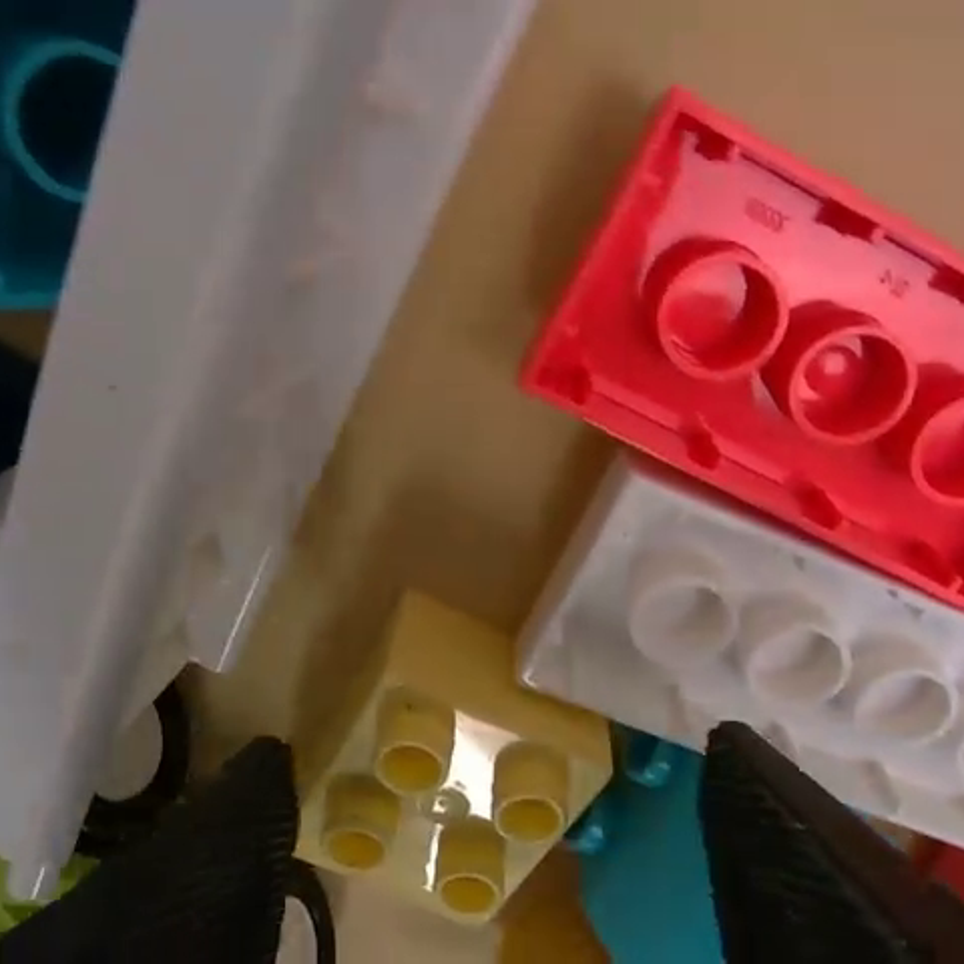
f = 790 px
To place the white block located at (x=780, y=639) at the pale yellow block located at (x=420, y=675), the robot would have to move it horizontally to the left in the image.
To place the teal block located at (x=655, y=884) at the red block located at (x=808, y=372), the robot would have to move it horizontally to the right in the image.
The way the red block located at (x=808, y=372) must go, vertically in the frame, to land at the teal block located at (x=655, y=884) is down.
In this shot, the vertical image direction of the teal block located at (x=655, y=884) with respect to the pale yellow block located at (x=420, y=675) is down.
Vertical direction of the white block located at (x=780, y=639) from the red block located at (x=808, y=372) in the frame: down
